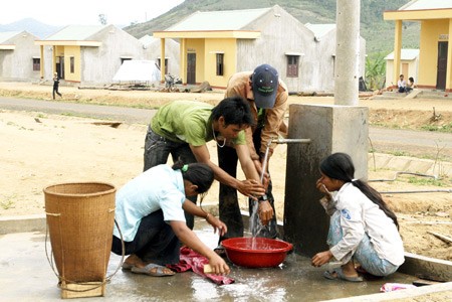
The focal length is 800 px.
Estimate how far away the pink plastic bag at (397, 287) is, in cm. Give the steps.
Edge pixels: (380, 287), (415, 287)
Actual size ~ 24.0 cm
Size in pixels = 415 - 380 = 35 px
Distance from the camera = focal length * actual size / size in pixels = 800 * 24.0 / 35 = 548.6 cm
